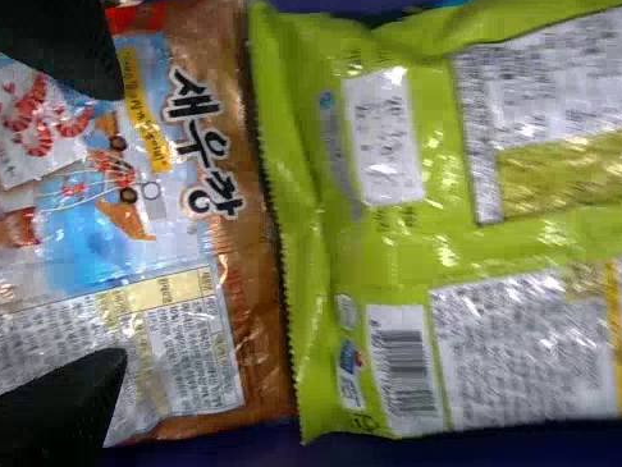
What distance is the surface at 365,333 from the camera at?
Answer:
Approximately 171 millimetres.
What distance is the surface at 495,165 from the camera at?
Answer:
Approximately 149 millimetres.
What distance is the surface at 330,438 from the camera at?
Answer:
Approximately 201 millimetres.
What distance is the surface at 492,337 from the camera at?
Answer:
Approximately 161 millimetres.
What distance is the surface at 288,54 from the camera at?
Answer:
Approximately 170 millimetres.
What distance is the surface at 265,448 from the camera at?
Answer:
Approximately 202 millimetres.
